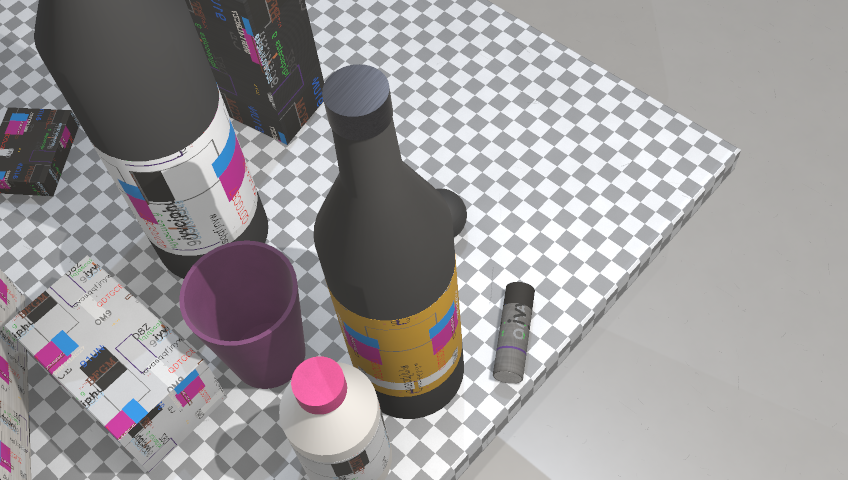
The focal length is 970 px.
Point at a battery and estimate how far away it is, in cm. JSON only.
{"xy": [514, 333], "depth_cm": 67.2}
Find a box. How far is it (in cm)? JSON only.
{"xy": [118, 362], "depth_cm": 63.3}
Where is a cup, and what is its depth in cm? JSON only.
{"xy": [246, 308], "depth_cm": 68.9}
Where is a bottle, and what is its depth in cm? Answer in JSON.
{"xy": [335, 422], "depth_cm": 55.5}
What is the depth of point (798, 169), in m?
1.77
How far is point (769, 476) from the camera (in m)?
1.49
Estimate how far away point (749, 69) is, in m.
1.90
